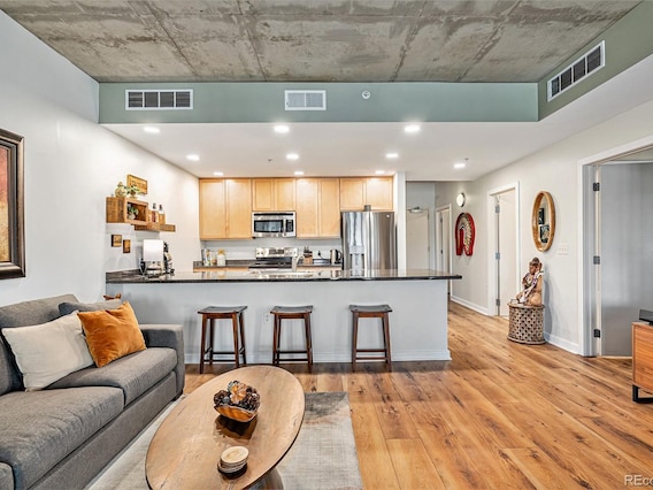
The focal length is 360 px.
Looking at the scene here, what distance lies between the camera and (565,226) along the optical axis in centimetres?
425

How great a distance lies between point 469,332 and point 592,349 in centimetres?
143

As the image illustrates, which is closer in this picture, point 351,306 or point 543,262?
point 351,306

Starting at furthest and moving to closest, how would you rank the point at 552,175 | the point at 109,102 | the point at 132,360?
1. the point at 552,175
2. the point at 109,102
3. the point at 132,360

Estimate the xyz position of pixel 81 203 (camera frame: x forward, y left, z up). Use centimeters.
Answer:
(329, 221, 38)

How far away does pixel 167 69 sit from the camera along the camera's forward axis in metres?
3.34

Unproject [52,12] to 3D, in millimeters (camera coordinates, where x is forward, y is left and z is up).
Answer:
(2534, 1897, 1613)

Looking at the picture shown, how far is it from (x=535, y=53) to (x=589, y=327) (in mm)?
2920

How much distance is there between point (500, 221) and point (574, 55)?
11.0ft

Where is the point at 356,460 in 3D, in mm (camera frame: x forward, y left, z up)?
(2059, -175, -1227)

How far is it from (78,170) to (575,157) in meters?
5.10

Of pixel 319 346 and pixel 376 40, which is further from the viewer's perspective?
pixel 319 346

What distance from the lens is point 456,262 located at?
7577 mm

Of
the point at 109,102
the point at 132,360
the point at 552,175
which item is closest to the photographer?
the point at 132,360

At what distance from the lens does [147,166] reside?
14.9 feet

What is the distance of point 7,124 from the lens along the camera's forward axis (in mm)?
2516

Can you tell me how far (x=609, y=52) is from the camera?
2701 mm

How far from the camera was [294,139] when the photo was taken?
13.5 feet

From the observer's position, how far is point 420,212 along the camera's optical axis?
341 inches

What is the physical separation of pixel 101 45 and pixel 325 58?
1.82 m

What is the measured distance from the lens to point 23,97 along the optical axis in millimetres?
2661

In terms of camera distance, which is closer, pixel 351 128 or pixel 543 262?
pixel 351 128

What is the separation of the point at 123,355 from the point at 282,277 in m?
1.66
